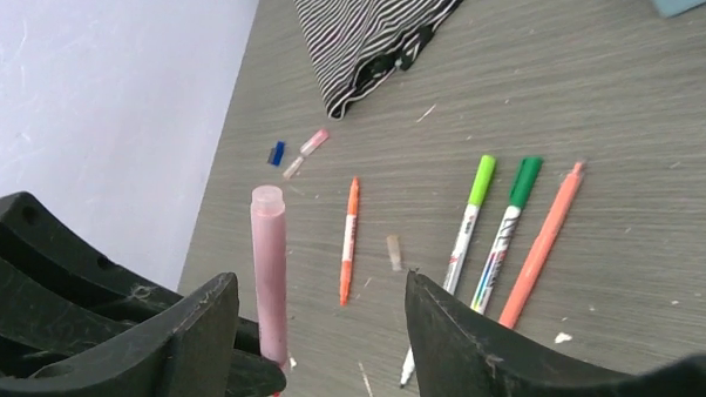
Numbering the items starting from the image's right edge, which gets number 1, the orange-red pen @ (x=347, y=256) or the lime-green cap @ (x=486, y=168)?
the lime-green cap
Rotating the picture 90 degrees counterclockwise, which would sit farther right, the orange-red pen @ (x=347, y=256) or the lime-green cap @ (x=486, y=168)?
the orange-red pen
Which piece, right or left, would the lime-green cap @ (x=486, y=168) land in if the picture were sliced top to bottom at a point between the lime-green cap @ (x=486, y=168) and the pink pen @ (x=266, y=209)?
right
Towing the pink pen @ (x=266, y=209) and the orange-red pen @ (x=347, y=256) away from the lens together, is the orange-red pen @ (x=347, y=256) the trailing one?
no
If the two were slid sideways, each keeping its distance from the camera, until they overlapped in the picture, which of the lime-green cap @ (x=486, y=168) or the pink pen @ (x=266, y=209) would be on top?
the pink pen
